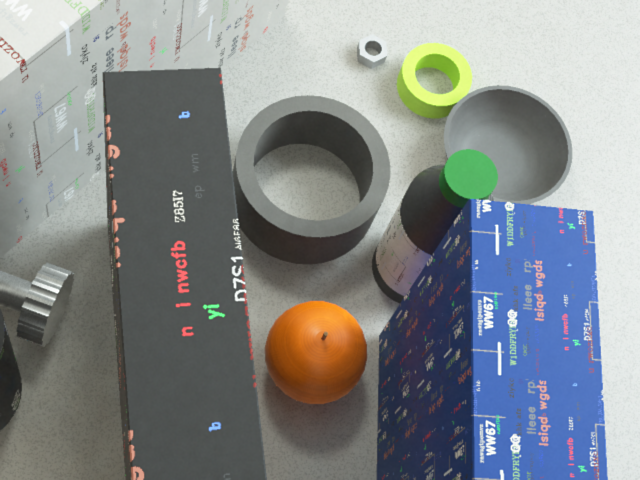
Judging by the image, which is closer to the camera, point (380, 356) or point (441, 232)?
point (441, 232)

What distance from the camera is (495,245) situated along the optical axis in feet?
1.836

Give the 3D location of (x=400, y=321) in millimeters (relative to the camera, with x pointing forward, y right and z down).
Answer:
(704, 47, 48)

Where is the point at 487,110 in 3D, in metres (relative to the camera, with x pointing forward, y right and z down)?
(0.829, 0.116, -0.089)

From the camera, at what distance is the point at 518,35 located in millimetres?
870

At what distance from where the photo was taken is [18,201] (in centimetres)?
70.6

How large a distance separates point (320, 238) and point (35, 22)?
22.9 centimetres

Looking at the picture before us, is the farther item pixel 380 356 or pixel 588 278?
pixel 380 356

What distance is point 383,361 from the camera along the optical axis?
0.745 m

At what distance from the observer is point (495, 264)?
556mm

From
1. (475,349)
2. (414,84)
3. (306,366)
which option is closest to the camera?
(475,349)

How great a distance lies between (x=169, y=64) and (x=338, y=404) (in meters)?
0.235

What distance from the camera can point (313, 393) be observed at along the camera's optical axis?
70.6cm

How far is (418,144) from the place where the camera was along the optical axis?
2.705 ft

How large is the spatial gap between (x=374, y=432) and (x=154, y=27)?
0.916 feet

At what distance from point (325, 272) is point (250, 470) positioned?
266 mm

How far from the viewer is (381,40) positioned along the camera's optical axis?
83.9 cm
